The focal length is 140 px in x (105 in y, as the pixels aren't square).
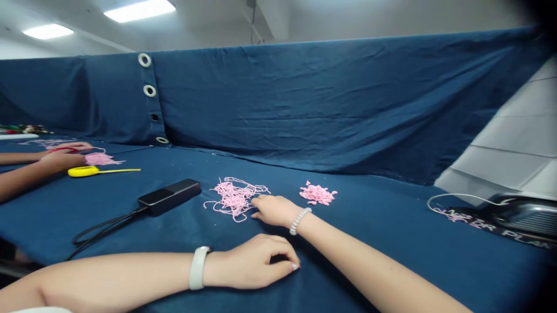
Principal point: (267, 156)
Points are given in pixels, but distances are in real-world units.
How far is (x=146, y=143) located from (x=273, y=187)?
0.944 metres

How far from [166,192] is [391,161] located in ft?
2.886

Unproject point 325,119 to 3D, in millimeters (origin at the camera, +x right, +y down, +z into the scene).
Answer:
(254, -214, 600)

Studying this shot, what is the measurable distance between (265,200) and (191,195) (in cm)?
22.5

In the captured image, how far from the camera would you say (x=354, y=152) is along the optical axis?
0.609 meters

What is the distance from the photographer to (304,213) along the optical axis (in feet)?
0.812

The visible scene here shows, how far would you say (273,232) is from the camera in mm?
295

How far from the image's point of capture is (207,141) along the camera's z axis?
81.6cm

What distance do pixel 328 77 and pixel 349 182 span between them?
1.842 ft

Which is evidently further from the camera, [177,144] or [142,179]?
[177,144]

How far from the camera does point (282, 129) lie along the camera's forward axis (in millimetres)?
668

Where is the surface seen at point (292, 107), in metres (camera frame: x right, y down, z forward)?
(0.109, -0.288, 0.604)

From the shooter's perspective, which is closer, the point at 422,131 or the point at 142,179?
the point at 142,179

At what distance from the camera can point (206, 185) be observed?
467 millimetres

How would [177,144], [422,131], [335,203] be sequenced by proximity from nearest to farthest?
1. [335,203]
2. [422,131]
3. [177,144]

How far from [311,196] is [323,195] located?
0.042 m

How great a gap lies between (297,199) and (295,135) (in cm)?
39.5

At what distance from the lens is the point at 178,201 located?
1.158 ft

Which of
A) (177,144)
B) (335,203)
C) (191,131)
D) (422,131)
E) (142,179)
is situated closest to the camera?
(335,203)

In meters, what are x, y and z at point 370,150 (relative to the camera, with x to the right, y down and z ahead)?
(0.452, -0.035, 0.601)

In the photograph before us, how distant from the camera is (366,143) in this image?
0.591 m

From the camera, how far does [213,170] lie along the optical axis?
23.62 inches

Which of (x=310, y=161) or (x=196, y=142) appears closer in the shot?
(x=310, y=161)
